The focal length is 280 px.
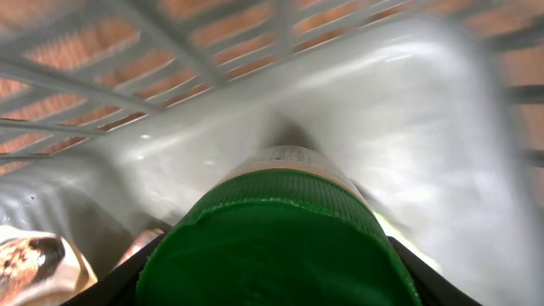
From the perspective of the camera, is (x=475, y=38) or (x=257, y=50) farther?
(x=475, y=38)

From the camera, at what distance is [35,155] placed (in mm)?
147

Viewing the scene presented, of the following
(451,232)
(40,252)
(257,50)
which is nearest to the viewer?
(257,50)

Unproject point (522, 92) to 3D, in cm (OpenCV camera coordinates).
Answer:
(12.6, -3.1, 13.8)

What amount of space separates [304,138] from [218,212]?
110 mm

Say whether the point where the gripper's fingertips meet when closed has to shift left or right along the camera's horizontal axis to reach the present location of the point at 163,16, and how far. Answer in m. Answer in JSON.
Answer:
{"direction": "left", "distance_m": 0.029}

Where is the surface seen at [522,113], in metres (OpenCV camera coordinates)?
(0.130, -0.021, 0.142)

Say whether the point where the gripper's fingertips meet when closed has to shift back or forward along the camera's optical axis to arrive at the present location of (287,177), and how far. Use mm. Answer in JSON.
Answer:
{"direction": "back", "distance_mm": 17}

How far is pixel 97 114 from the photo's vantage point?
0.124 meters

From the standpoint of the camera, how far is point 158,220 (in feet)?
0.569

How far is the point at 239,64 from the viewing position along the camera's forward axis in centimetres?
13.0

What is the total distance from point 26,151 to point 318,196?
15.3 centimetres

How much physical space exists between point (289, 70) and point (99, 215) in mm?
148

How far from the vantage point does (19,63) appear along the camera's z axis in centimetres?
6.9

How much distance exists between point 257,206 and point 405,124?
0.433 ft

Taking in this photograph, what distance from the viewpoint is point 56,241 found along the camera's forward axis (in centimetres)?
14.2

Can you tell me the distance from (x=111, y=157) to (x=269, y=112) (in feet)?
0.329

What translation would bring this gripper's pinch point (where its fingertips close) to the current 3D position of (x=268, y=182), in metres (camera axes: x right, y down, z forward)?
(0.000, -0.026, -0.022)

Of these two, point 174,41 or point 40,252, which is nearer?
point 174,41

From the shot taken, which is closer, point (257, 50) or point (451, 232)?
point (257, 50)

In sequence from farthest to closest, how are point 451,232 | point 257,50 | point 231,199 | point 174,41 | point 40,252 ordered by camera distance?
1. point 451,232
2. point 40,252
3. point 257,50
4. point 174,41
5. point 231,199

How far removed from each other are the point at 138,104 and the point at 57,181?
3.64 inches

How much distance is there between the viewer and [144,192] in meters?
0.172

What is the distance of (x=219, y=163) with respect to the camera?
16.8 centimetres

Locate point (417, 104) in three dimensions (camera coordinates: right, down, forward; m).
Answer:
(0.084, -0.029, 0.160)

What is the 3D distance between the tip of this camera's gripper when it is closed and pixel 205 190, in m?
0.086

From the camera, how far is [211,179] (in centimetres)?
16.9
